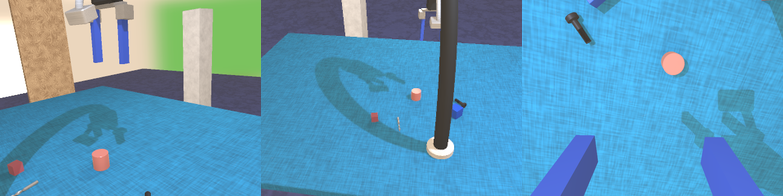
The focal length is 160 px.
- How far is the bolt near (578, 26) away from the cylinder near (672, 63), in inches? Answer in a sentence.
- A string stretched from the bolt near (578, 26) to the cylinder near (672, 63) would measure 7.1 inches.
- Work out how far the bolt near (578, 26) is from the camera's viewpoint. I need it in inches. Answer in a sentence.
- The bolt near (578, 26) has a depth from the camera of 11.2 inches.
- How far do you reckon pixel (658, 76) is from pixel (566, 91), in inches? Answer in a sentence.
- From pixel (658, 76) to pixel (566, 91) it is 7.7 inches.
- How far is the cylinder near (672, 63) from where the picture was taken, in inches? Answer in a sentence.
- Relative to the camera, the cylinder near (672, 63) sits at a depth of 11.5 inches.
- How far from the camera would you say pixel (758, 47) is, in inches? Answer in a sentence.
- The distance from the camera to pixel (758, 47) is 12.8 inches.
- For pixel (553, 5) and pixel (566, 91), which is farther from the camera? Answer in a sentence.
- From the camera's viewpoint, the farther of pixel (553, 5) and pixel (566, 91) is pixel (566, 91).
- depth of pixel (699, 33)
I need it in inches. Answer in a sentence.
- The z-distance from the camera to pixel (699, 33) is 12.3 inches.
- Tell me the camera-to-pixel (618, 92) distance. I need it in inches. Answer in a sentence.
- The distance between the lens and pixel (618, 92) is 13.7 inches.
